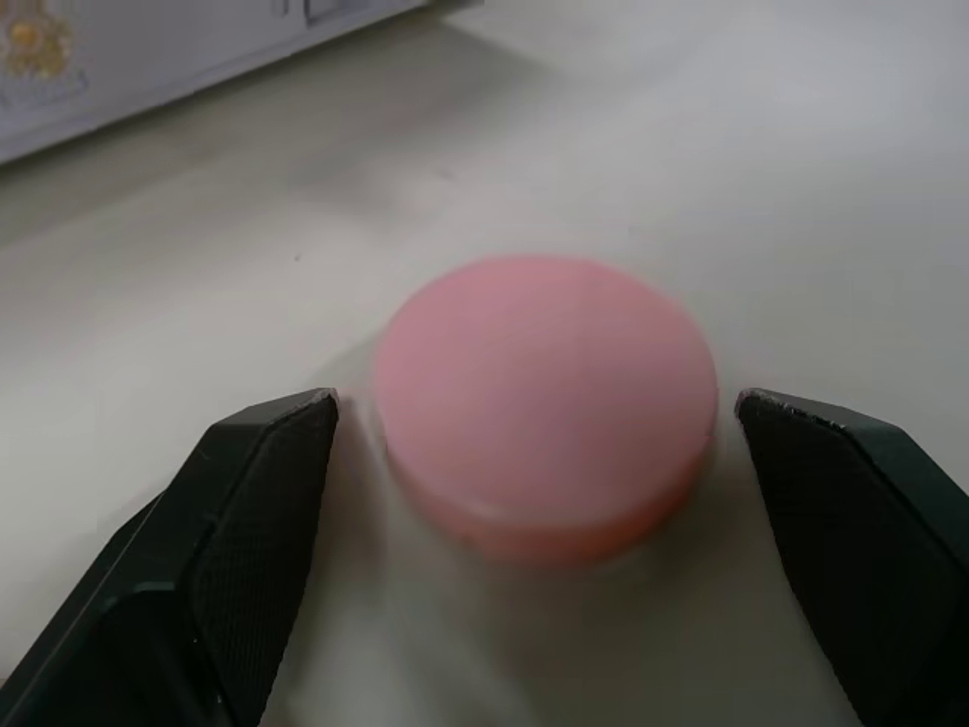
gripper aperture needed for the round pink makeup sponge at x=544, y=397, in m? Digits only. 0.049
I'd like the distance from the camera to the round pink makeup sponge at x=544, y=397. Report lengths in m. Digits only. 0.084
